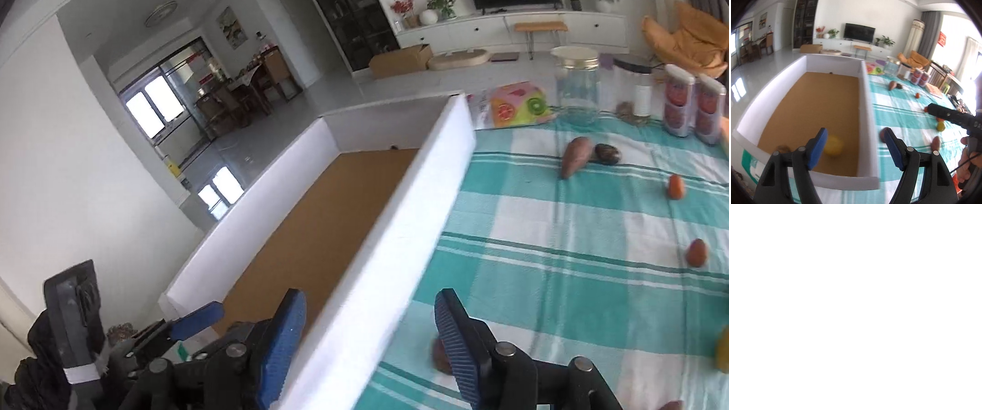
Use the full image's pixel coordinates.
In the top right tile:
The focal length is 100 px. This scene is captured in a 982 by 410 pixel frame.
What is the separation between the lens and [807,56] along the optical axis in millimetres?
402

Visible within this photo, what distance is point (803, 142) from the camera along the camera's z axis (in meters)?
0.203

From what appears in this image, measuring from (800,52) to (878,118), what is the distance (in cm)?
294.6

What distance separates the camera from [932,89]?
60.0cm

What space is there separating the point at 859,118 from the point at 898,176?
0.209 meters

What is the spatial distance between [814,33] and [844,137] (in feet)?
10.249

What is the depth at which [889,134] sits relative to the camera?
97mm

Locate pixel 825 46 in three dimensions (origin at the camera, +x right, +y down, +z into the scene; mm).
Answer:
(-887, -1691, 2391)

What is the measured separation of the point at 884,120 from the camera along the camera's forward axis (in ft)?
1.041

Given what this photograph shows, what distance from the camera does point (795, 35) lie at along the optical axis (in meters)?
2.066

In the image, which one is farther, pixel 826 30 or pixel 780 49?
pixel 780 49

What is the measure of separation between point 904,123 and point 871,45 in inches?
105.15

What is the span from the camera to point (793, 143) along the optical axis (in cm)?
19.2

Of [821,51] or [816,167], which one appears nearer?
[816,167]

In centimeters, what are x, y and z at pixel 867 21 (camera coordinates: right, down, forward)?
(35.0, -232.4, 200.8)

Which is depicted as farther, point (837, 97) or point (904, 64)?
point (904, 64)

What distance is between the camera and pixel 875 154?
129mm
